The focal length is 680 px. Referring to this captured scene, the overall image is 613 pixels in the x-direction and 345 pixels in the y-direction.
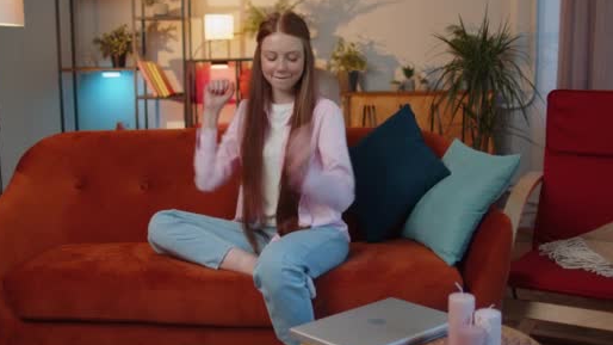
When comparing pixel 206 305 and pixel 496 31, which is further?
pixel 496 31

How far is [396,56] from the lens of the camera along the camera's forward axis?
15.7 feet

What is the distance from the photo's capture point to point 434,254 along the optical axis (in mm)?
1924

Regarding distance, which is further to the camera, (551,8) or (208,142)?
(551,8)

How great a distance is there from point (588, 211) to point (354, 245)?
0.85 m

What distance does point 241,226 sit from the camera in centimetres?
206

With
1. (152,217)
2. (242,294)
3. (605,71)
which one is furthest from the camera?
(605,71)

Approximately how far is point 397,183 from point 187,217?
2.09 ft

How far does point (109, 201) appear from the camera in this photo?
2295 millimetres

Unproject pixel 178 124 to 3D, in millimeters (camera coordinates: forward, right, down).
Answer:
(5199, -981, -365)

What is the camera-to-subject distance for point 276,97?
205cm

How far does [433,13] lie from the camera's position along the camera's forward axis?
15.5 ft

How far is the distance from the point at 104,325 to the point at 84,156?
2.25ft

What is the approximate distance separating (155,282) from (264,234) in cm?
35

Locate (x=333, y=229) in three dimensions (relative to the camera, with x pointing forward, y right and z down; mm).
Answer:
(1887, 74, 159)

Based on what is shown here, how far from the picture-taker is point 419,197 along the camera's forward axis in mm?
2076

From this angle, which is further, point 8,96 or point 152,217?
point 8,96

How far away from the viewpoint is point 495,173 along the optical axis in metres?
1.89

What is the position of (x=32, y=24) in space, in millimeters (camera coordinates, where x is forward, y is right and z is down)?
(4633, -1869, -1010)

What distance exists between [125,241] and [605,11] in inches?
116

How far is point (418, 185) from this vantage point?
6.77 feet

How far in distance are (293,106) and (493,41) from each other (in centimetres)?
251

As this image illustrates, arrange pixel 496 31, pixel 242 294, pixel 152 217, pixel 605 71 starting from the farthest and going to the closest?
pixel 496 31 → pixel 605 71 → pixel 152 217 → pixel 242 294
